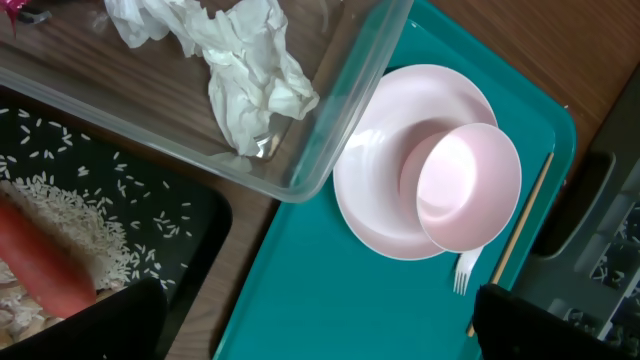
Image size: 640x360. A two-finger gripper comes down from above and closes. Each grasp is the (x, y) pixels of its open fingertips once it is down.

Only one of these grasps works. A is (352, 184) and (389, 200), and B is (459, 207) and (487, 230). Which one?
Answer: B

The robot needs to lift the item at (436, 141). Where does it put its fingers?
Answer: [[393, 158], [427, 174]]

